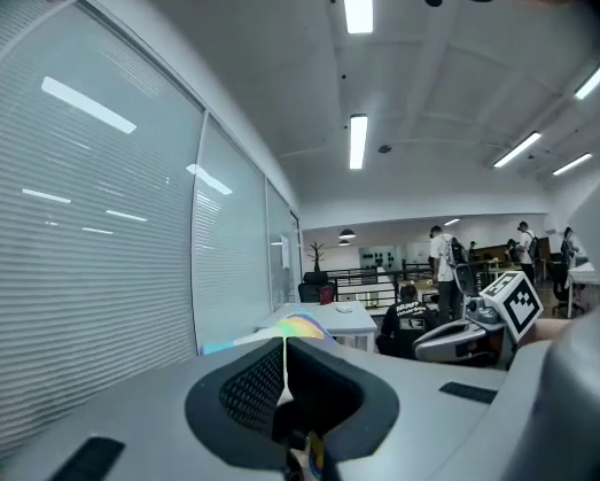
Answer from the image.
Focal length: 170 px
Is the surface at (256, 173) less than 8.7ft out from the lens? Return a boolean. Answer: True
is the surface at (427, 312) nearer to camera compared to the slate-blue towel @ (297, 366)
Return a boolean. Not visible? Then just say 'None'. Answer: None
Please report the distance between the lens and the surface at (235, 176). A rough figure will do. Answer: Around 4ft.
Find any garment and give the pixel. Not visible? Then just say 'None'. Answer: (297, 326)
